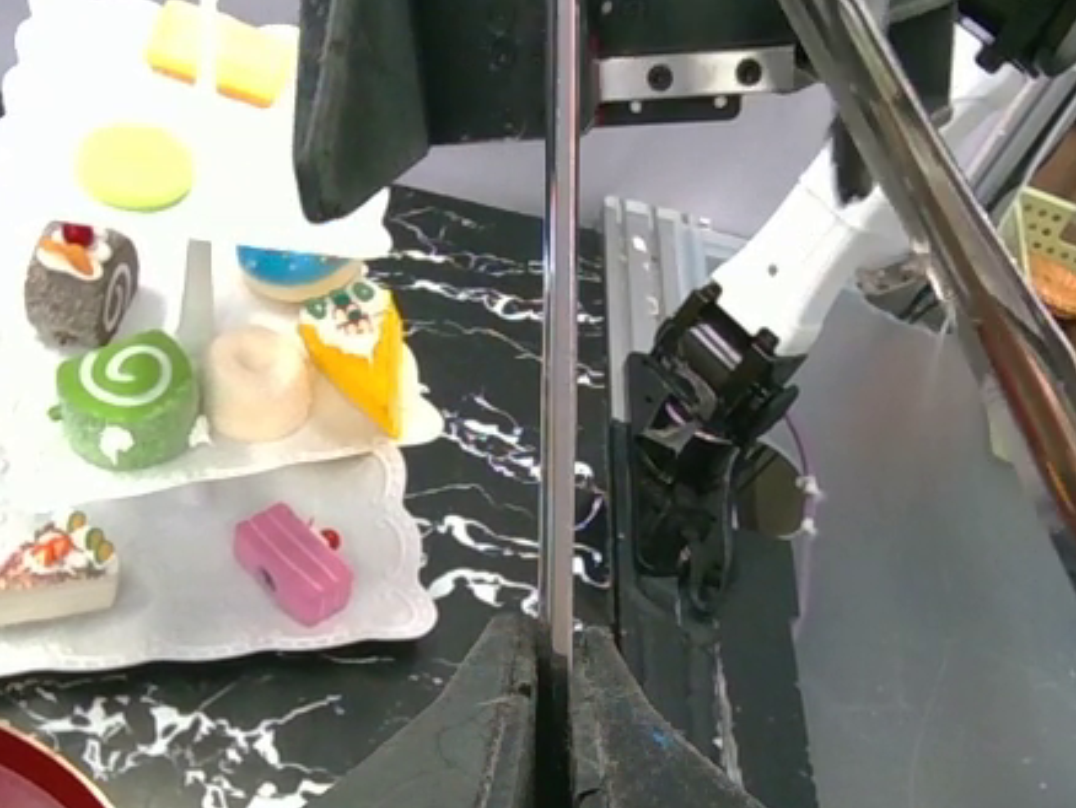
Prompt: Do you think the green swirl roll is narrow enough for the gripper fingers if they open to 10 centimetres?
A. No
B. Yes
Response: B.

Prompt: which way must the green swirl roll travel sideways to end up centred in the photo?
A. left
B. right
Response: B.

